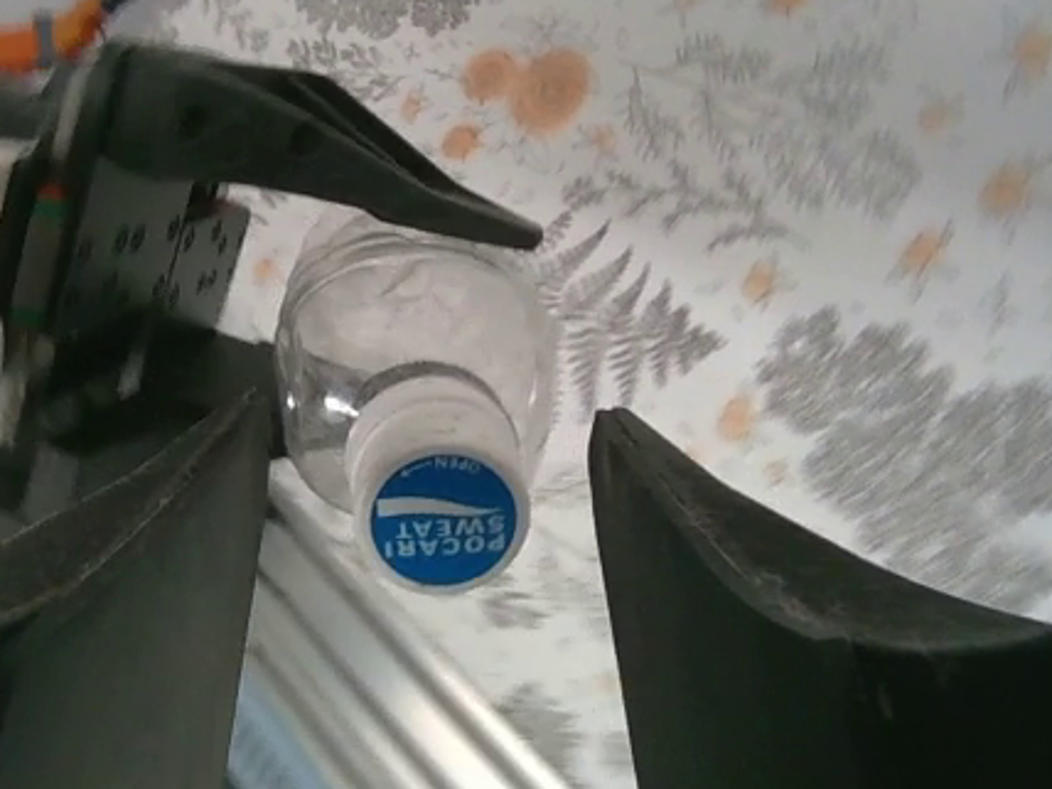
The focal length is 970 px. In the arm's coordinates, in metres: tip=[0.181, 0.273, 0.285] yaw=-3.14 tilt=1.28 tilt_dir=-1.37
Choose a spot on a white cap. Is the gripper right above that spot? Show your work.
White cap: pixel (431, 460)
Spot straight below the gripper: (449, 429)
Error right in the image ≈ -0.002 m
Error up in the image ≈ -0.005 m
Image right, in the arm's axes = (cos(yaw), sin(yaw)) = (cos(-3.14), sin(-3.14)) = (-1.000, -0.002)
Image up, in the arm's axes = (-sin(yaw), cos(yaw)) = (0.002, -1.000)
Move = error right × image right + error up × image up = -0.002 × (-1.000, -0.002) + (-0.005) × (0.002, -1.000) = (0.002, 0.005) m
Target = tip + move = (0.181, 0.273) + (0.002, 0.005) = (0.183, 0.278) m
Distance to move = √(0.002² + 0.005²) = 0.005 m
Lined up (within 0.02 m)? 0.005 < 0.02, so yes
